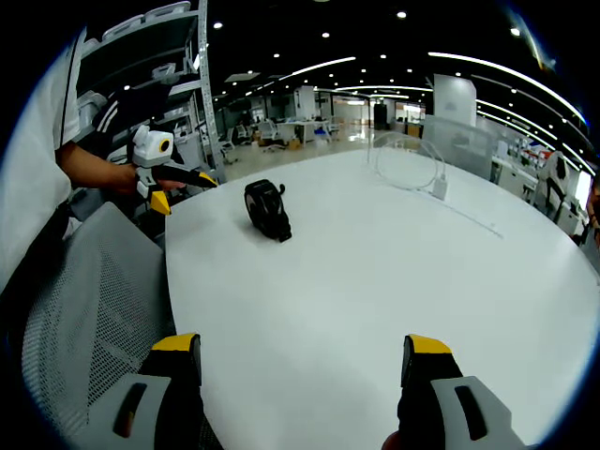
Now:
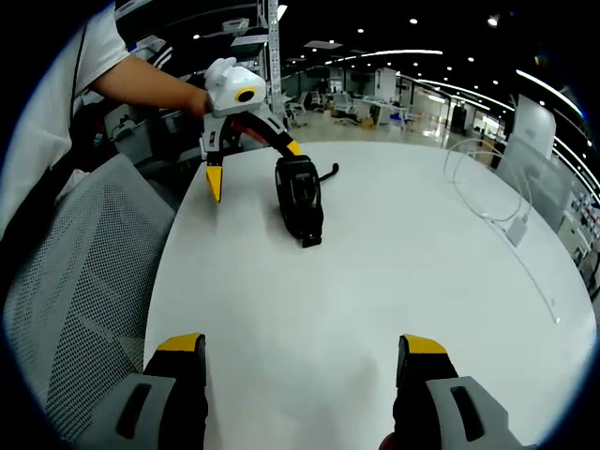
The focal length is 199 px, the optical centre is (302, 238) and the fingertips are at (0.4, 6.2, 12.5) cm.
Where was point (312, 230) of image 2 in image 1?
[283, 229]
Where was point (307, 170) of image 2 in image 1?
[270, 188]
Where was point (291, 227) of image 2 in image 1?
[266, 231]
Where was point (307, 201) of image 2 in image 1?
[275, 208]
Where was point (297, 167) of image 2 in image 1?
[262, 188]
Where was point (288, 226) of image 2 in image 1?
[264, 231]
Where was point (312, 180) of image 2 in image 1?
[276, 193]
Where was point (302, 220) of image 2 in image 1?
[274, 224]
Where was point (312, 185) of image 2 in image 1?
[277, 197]
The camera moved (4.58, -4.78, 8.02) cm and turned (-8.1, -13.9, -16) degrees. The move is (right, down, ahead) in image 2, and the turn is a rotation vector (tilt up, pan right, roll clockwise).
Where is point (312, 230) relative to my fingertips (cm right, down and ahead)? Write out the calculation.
Same point in image 1: (283, 229)
Lens distortion: small
Corrected for the turn = (283, 229) rotated by (8.1, 13.9, 16) degrees = (338, 202)
Parallax in y = 202 − 230 = -28 px
Pixels from centre = 202 − 238 = -36 px
Depth = (focal length × move down − pixels from centre × move ahead) ÷ parallax = (199 × (-4.78) − (-36) × 8.02) ÷ (-28) = (-951.22 − (-288.72)) ÷ (-28) = -662.5 ÷ (-28) = 23.7 cm
Right of the camera = (x − centre x) × depth ÷ focal length = (312 − 302) × 23.7 ÷ 199 = 1.2 cm
Down from the camera = (y − centre y) × depth ÷ focal length = (230 − 238) × 23.7 ÷ 199 = -1.0 cm
From the fingertips = (right, down, depth) − fingertips = (1.2, -1.0, 23.7) − (0.4, 6.2, 12.5) = (0.8, -7.2, 11.2) cm
Is that point where the fingertips would close? no
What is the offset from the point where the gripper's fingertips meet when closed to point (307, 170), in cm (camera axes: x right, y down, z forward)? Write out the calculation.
Same point in image 1: (270, 188)
Lens distortion: small
Corrected for the turn = (270, 188) rotated by (8.1, 13.9, 16) degrees = (337, 157)
Parallax in x = 337 − 307 = 30 px
Pixels from centre = 337 − 302 = 35 px
Depth = (focal length × move right − pixels from centre × move ahead) ÷ parallax = (199 × 4.58 − 35 × 8.02) ÷ 30 = (911.42 − 280.7) ÷ 30 = 630.72 ÷ 30 = 21.0 cm
Right of the camera ≈ 0.6 cm
Down from the camera ≈ -7.6 cm
From the fingertips = (right, down, depth) − fingertips = (0.6, -7.6, 21.0) − (0.4, 6.2, 12.5) = (0.2, -13.8, 8.5) cm
Is that point where the fingertips would close? no
